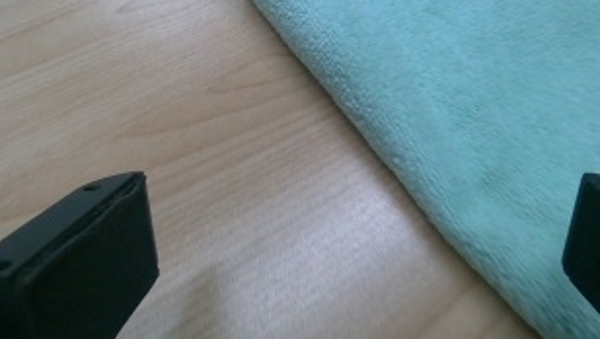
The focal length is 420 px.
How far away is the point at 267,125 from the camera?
0.14 m

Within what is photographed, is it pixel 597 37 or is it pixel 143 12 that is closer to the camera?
pixel 597 37

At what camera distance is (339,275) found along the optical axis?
117 millimetres

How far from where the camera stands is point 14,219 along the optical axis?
0.429 ft

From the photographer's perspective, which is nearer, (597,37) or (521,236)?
(521,236)

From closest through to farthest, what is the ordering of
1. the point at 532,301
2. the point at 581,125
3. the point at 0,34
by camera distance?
1. the point at 532,301
2. the point at 581,125
3. the point at 0,34

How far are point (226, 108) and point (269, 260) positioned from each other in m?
0.06

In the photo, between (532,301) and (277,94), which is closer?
(532,301)

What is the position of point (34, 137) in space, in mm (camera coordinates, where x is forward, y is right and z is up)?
(145, -86, 10)

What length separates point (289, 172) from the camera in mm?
134

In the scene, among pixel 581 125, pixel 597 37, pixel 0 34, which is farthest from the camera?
pixel 0 34

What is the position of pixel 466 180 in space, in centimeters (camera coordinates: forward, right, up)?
(10.9, 4.4, -0.3)

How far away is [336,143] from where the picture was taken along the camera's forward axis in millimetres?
139

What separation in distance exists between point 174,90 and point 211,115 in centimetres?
1.8

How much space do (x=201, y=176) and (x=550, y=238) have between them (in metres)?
0.10

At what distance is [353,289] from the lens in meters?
0.12

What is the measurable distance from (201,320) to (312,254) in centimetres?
3.5

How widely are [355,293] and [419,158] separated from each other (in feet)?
0.14

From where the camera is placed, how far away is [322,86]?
150mm

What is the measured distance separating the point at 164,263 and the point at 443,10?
0.13 meters

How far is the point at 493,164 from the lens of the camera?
11.4cm

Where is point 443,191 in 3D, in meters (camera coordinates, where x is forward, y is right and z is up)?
(0.113, 0.039, -0.006)

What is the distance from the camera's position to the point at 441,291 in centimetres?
11.4
